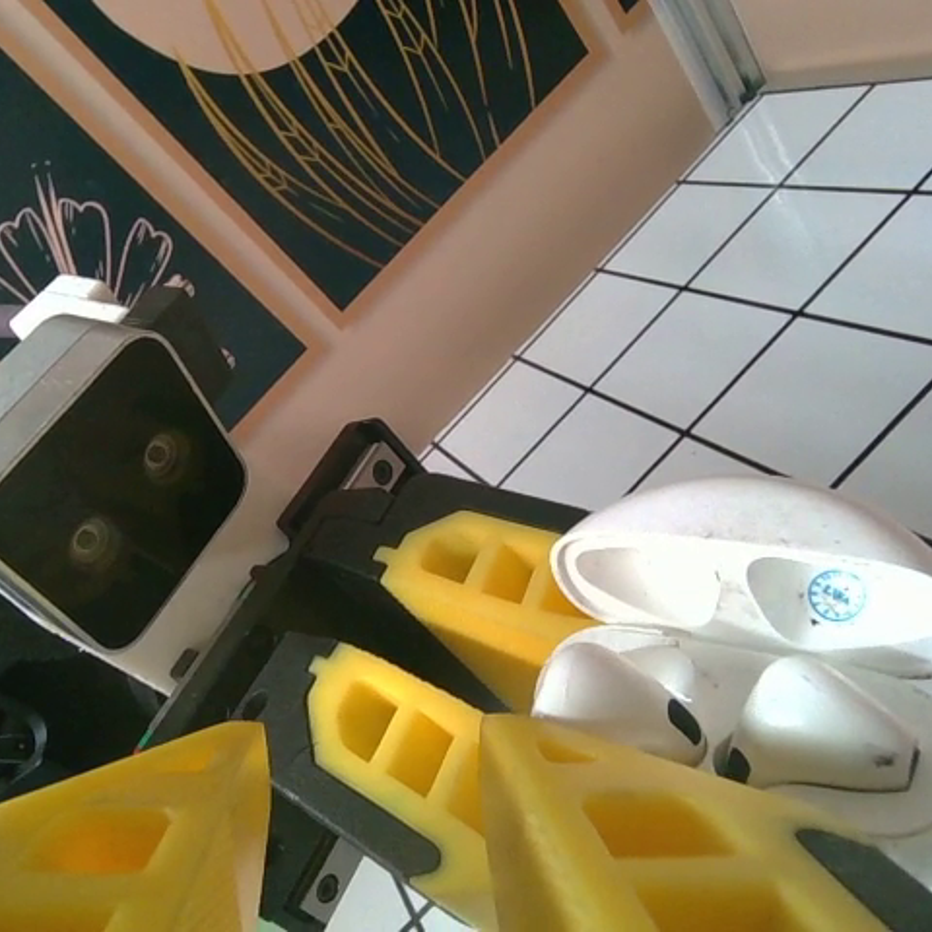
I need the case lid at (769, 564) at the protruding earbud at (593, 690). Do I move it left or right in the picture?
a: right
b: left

b: left

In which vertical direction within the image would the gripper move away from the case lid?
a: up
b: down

b: down

